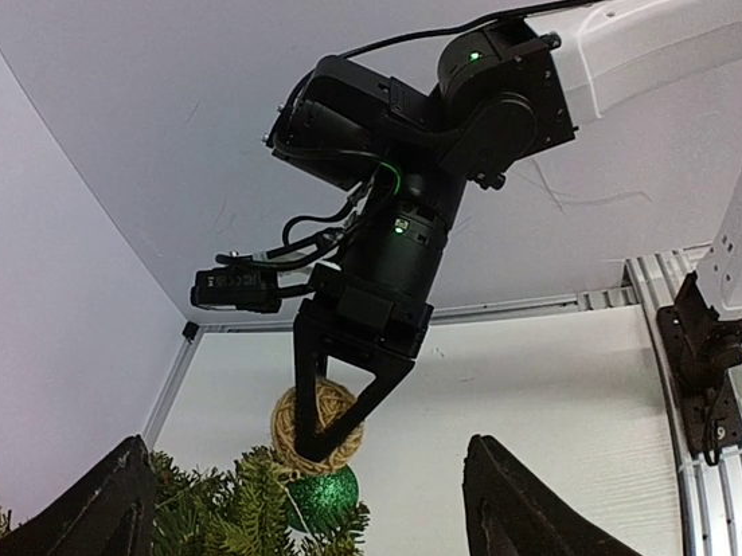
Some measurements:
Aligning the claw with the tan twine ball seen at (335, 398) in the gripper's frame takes 0.013 m to the right and 0.100 m down.
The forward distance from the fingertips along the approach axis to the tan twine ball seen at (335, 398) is 0.116 m.
